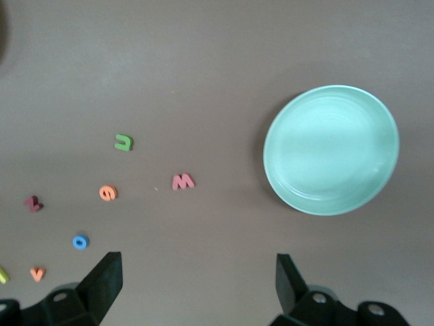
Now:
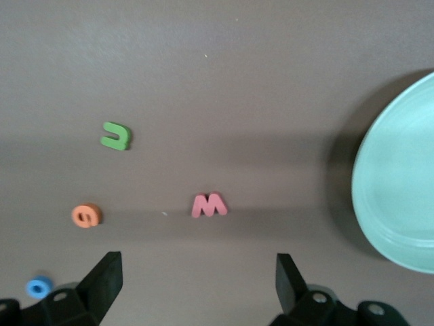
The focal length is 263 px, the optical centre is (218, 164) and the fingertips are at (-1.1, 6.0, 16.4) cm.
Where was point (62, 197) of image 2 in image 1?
[92, 182]
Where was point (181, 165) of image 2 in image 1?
[163, 157]
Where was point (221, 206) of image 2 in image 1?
[190, 182]
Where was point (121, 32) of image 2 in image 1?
[122, 81]
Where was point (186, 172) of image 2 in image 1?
[167, 162]
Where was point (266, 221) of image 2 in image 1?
[219, 190]
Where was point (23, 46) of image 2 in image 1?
[66, 94]
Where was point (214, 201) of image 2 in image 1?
[185, 179]
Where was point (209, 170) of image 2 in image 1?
[181, 159]
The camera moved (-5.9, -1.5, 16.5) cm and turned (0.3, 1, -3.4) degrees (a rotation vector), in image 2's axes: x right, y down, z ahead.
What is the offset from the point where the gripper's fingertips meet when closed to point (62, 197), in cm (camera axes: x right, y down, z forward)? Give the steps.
Match in image 1: (92, 182)
Lens distortion: small
With the camera's turn undone = (92, 182) rotated by (-0.3, -1, 3.4) degrees = (85, 176)
Parallax in x = 85 - 62 = 23 px
Pixels from centre = 85 - 218 = -133 px
Depth = (focal length * move right - pixels from centre * move ahead) / parallax = (263 * (-5.9) - (-133) * 16.5) / 23 = (-1551.7 - (-2194.5)) / 23 = 642.8 / 23 = 27.9 cm
Right of the camera ≈ -16.7 cm
Down from the camera ≈ 3.6 cm
From the fingertips = (right, down, depth) - fingertips = (-16.7, 3.6, 27.9) - (-1.1, 6.0, 16.4) = (-15.6, -2.4, 11.5) cm
Is that point where the fingertips would close? no
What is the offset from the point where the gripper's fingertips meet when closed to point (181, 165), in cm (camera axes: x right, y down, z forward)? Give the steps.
Match in image 1: (163, 157)
Lens distortion: small
With the camera's turn undone = (163, 157) rotated by (-0.3, -1, 3.4) degrees = (159, 155)
Parallax in x = 159 - 181 = -22 px
Pixels from centre = 159 - 218 = -59 px
Depth = (focal length * move right - pixels from centre * move ahead) / parallax = (263 * (-5.9) - (-59) * 16.5) / (-22) = (-1551.7 - (-973.5)) / (-22) = -578.2 / (-22) = 26.3 cm
Right of the camera = (x - centre x) * depth / focal length = (181 - 218) * 26.3 / 263 = -3.7 cm
Down from the camera = (y - centre y) * depth / focal length = (165 - 164) * 26.3 / 263 = 0.1 cm
From the fingertips = (right, down, depth) - fingertips = (-3.7, 0.1, 26.3) - (-1.1, 6.0, 16.4) = (-2.6, -5.9, 9.9) cm
Is that point where the fingertips would close? no
